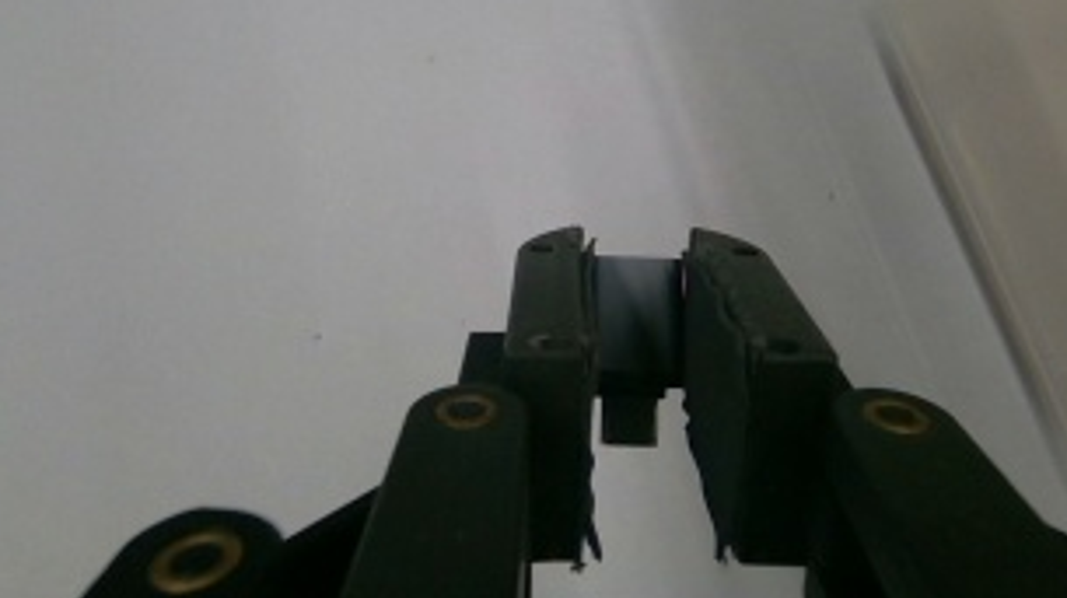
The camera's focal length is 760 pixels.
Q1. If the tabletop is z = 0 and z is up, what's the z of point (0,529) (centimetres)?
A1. 0.0 cm.

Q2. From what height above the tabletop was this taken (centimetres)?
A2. 17.6 cm.

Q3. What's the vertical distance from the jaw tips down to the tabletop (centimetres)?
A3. 6.6 cm.

